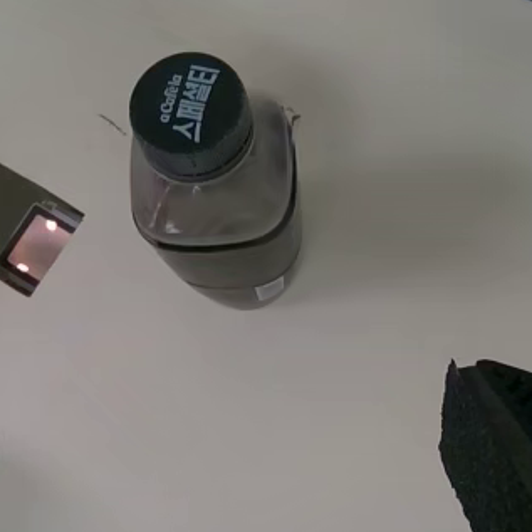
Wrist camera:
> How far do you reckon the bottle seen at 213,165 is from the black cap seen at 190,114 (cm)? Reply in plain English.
The distance is about 2 centimetres.
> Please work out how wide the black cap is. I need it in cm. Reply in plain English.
It's about 4 centimetres across.
